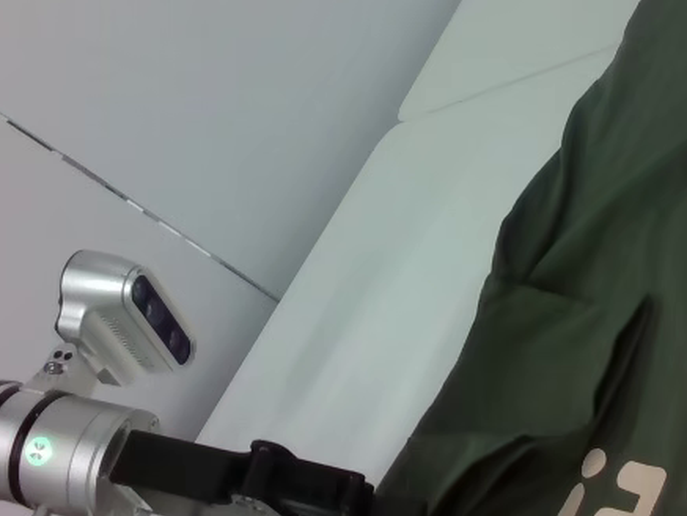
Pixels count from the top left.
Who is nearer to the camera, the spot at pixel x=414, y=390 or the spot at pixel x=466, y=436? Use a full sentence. Measured from the camera, the closer of the spot at pixel x=414, y=390 and the spot at pixel x=466, y=436 is the spot at pixel x=466, y=436.
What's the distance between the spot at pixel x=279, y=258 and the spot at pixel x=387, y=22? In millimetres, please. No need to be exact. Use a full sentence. The direct distance between the spot at pixel x=279, y=258 and the spot at pixel x=387, y=22 works out to 280 mm.
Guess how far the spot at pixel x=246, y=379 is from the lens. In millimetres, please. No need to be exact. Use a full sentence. The spot at pixel x=246, y=379 appears at a camera distance of 881 mm.
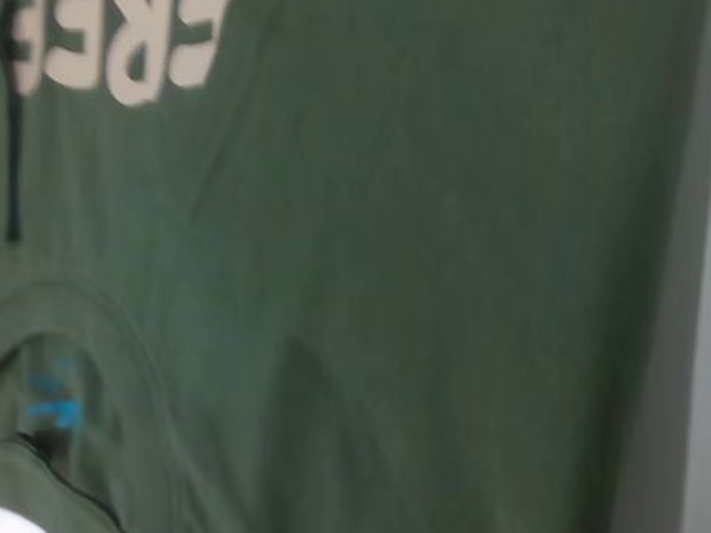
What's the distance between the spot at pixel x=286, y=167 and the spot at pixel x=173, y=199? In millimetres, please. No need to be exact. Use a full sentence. The direct distance between the spot at pixel x=286, y=167 and the spot at pixel x=173, y=199 works out to 56 mm.
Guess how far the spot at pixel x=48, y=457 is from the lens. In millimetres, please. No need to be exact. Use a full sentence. The spot at pixel x=48, y=457 appears at a camera distance of 358 mm.
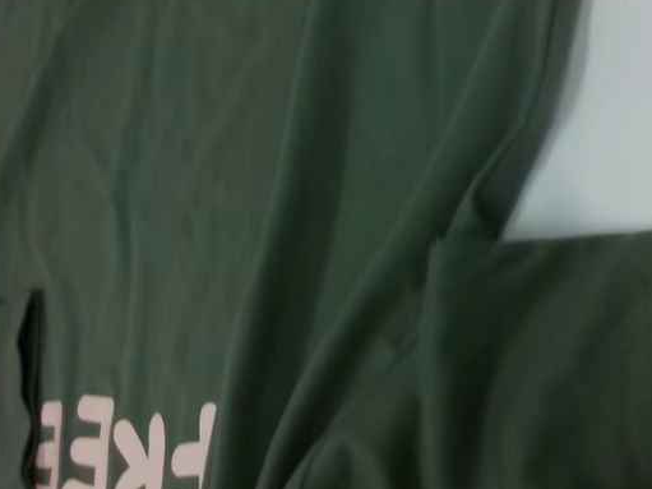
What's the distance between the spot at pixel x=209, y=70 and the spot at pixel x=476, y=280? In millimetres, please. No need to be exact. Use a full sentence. The direct distance between the spot at pixel x=209, y=70 and the spot at pixel x=476, y=280 works out to 194 mm.
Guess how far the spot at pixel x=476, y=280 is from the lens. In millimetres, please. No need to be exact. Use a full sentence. The spot at pixel x=476, y=280 appears at a camera distance of 233 mm.
